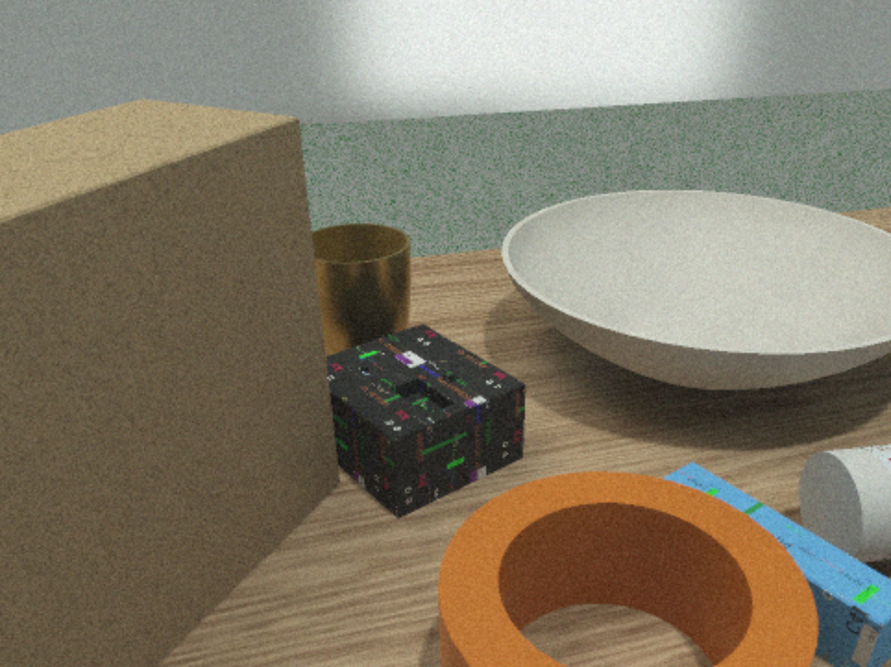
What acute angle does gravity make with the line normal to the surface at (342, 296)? approx. 87 degrees
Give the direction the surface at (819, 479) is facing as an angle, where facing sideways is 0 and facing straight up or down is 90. approx. 0 degrees
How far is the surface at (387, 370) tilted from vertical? approx. 90 degrees
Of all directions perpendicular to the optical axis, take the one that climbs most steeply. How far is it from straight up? approx. 27 degrees
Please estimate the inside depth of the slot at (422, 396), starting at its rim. approx. 0.007 m
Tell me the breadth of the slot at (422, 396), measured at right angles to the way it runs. approx. 0.015 m
